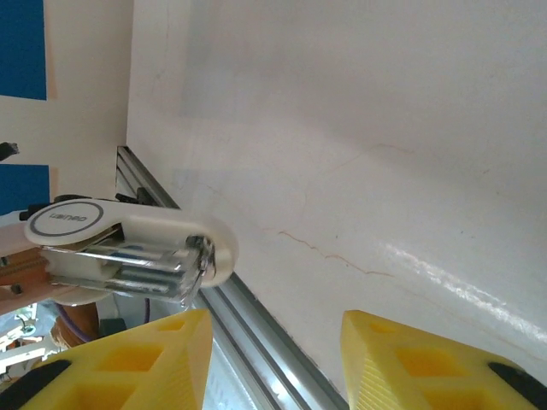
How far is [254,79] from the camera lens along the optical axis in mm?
263

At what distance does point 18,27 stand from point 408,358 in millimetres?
728

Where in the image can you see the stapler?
[129, 248]

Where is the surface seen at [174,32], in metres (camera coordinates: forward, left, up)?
(0.408, 0.119, 0.211)

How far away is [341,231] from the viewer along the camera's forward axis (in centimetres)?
19.3

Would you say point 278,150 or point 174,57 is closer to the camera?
point 278,150

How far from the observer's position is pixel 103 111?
0.661m

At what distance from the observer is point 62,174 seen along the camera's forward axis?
66.7 cm

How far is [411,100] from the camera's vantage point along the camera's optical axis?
0.504 feet

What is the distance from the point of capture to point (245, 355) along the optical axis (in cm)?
29.1

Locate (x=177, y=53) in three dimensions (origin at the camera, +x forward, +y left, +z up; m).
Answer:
(0.402, 0.114, 0.183)

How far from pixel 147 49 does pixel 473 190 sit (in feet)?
1.700

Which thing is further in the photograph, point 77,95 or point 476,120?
point 77,95

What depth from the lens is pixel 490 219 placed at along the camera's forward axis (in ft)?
0.421

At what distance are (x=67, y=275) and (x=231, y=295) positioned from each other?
0.522ft

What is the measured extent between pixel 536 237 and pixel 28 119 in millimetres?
739

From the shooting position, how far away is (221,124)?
312 mm

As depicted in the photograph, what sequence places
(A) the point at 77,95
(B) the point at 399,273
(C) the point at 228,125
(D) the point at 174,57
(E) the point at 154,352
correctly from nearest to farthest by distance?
(E) the point at 154,352 → (B) the point at 399,273 → (C) the point at 228,125 → (D) the point at 174,57 → (A) the point at 77,95
